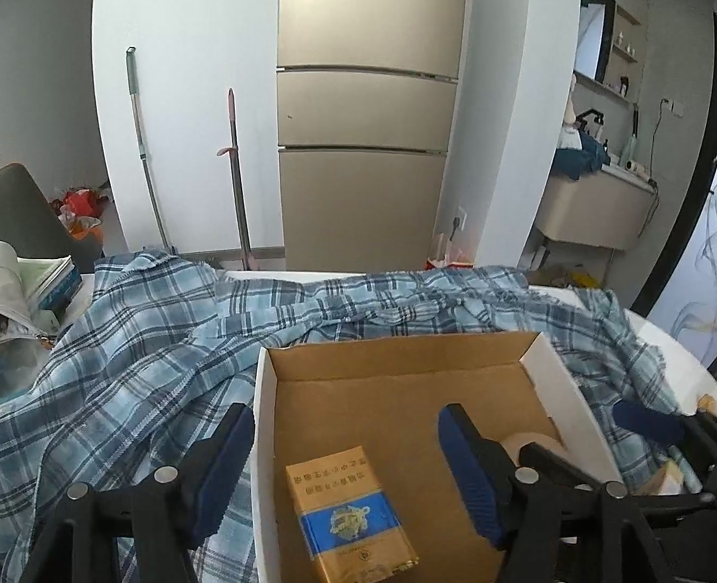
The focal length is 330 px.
Tell which is farther away: the surface at (103,210) or the surface at (606,461).
the surface at (103,210)
Tell which is farther away: the surface at (567,189) or the surface at (195,380).
the surface at (567,189)
Tell which is farther away: the surface at (120,479) or the surface at (493,334).
the surface at (493,334)
What's the depth of the surface at (386,211) in this frame? Use mm.
1077 millimeters
how far away is the surface at (103,210) from the surface at (386,211)
Use mm.
2578 millimeters
